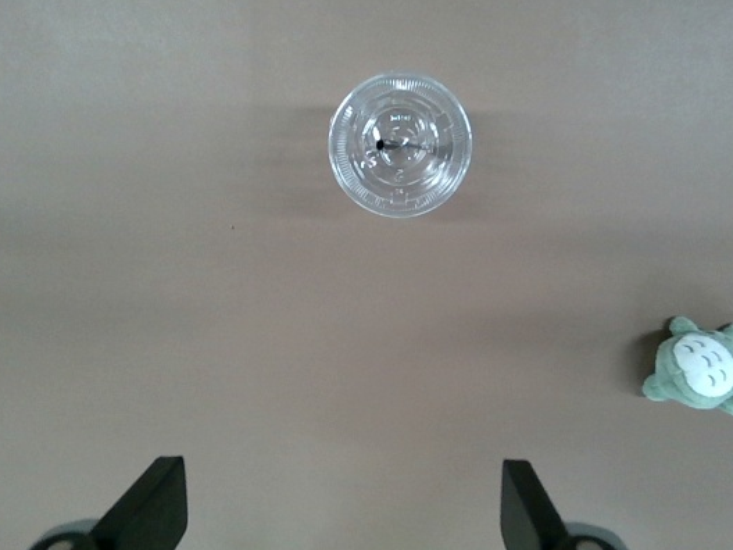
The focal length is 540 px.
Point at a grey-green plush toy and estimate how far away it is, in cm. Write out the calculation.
Location: (704, 365)
Edge pixels: (696, 407), (711, 330)
Size in the image = √((711 − 696)² + (407 − 330)²) = 78 px
Real size ≈ 7.8 cm
Distance from the camera = focal length × real size / size in the image = 540 × 7.8 / 78 = 54.0 cm
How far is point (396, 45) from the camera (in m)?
0.479
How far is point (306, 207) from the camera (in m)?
0.522
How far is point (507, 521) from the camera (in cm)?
13.7
